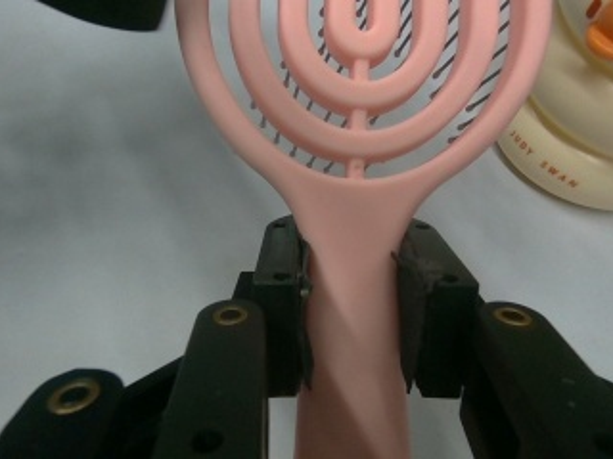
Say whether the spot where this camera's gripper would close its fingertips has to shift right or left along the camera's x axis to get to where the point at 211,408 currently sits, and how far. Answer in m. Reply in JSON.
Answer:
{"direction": "left", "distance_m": 0.020}

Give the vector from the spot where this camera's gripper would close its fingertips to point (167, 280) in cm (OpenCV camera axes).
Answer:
(-6.6, 1.5, 6.1)

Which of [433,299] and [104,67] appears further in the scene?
[104,67]

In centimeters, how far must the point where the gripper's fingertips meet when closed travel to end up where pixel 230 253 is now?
8.0

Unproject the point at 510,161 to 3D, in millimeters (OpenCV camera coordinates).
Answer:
(104, -35, 213)

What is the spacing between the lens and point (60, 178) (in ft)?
0.643

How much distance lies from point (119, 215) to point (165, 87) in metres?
0.083

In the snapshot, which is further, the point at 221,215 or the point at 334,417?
the point at 221,215

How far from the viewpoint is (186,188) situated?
0.196 meters

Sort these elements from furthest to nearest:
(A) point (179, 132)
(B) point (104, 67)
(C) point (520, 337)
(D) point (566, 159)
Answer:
(B) point (104, 67), (A) point (179, 132), (D) point (566, 159), (C) point (520, 337)

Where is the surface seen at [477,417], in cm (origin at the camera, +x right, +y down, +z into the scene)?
(2.8, 3.1, 6.7)

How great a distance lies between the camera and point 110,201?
0.191 meters

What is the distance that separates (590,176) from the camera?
0.580ft

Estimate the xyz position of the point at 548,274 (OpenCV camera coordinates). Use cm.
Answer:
(10.6, 2.0, 18.2)

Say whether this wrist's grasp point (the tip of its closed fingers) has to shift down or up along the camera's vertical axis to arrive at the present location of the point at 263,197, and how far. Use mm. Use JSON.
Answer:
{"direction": "up", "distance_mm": 21}

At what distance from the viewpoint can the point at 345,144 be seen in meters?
0.072

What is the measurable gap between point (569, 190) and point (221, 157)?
16.2 centimetres

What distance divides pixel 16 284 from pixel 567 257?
0.238 m

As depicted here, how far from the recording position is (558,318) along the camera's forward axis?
0.172m

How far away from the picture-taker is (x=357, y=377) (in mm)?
80

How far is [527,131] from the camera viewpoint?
18.8cm

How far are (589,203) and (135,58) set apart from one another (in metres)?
0.249

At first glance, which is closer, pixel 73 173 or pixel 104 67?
pixel 73 173

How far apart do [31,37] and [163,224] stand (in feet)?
0.528

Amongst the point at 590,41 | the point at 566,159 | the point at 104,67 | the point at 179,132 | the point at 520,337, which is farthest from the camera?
the point at 104,67

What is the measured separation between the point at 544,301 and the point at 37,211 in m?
0.226

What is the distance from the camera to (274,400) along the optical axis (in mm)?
150
